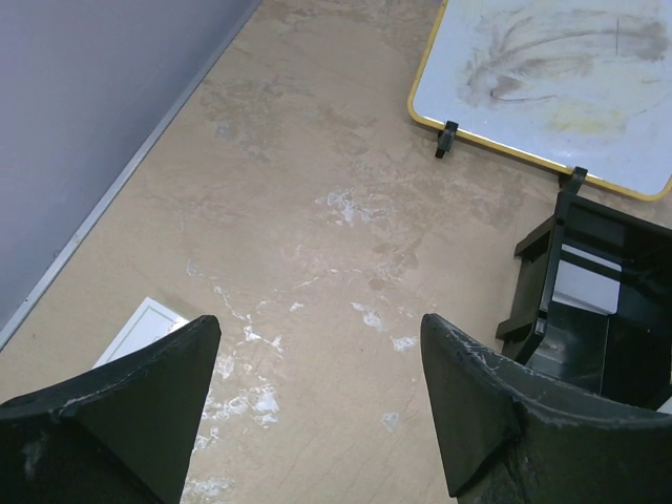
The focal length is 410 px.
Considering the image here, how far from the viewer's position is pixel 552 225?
35.8cm

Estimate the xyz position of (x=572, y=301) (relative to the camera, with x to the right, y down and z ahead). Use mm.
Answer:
(233, 46, 407)

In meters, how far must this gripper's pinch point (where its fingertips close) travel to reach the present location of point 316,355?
0.24

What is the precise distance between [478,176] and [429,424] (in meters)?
0.27

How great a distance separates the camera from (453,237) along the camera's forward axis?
1.409 ft

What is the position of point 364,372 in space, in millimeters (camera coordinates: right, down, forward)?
(22, 107, 374)

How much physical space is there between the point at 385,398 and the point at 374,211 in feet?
0.61

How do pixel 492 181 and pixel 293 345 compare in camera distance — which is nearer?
pixel 293 345

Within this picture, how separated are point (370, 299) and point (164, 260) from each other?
0.20m

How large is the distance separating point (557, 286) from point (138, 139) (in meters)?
0.48

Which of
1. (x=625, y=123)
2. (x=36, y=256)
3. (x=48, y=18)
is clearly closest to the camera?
(x=48, y=18)

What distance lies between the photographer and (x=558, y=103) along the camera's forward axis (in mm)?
427

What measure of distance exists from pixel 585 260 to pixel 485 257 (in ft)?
0.33

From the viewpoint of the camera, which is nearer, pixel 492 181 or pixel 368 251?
pixel 368 251

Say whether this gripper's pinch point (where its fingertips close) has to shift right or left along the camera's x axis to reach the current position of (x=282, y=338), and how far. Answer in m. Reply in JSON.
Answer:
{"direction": "left", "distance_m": 0.046}

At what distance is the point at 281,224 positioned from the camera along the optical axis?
419 millimetres

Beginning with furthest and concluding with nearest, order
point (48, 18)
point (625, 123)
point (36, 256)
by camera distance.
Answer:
point (625, 123) → point (36, 256) → point (48, 18)

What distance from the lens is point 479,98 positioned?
0.43 meters

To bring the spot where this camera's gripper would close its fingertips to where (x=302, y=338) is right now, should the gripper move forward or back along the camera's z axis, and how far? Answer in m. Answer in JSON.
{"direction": "forward", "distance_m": 0.232}

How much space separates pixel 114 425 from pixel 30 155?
373 mm

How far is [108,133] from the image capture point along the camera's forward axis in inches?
16.57

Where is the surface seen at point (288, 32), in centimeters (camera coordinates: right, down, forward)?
(-6.7, -28.3, 51.4)

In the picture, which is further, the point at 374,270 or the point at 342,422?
the point at 374,270

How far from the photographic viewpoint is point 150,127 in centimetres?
47.5

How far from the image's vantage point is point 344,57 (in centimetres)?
50.6

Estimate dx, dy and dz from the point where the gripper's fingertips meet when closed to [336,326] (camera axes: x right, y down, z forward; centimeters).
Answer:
(0.4, 4.2, 23.9)

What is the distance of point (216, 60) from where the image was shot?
0.49 meters
